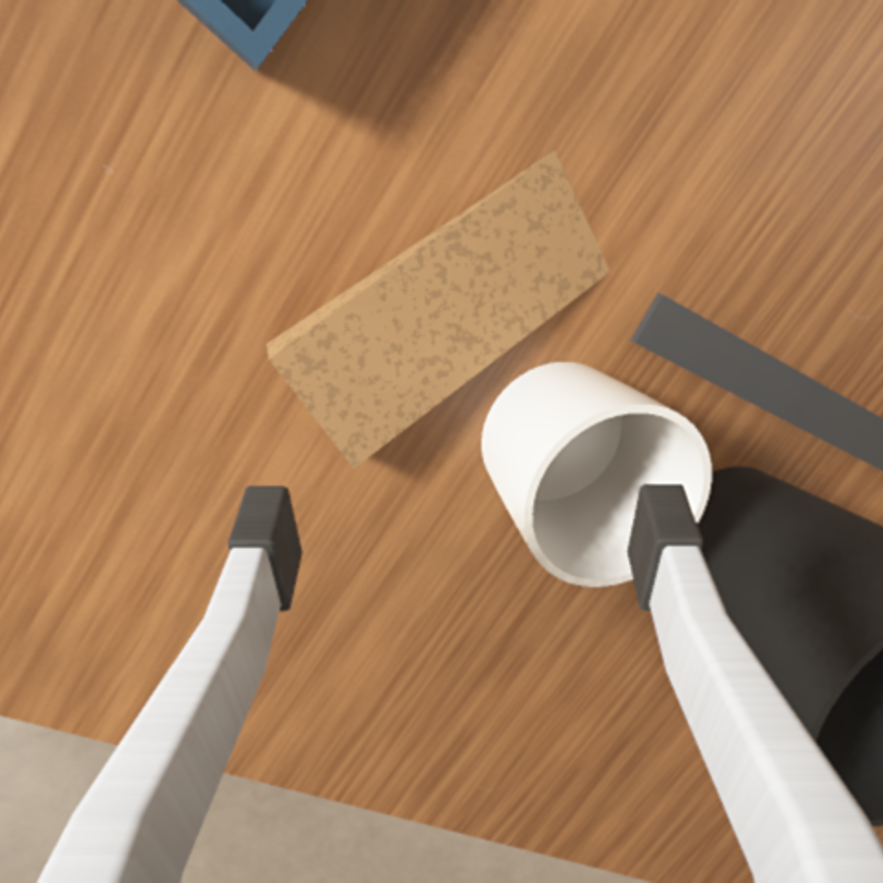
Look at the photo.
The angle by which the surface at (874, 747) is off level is 83°.
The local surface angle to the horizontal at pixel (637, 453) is 86°.
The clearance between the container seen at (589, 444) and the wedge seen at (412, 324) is 13 mm.
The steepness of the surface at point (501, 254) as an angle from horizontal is 8°.
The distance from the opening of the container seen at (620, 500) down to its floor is 46 mm.
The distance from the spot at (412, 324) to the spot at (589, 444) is 81 mm.
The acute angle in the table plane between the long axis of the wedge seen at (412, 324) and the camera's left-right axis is 31°.
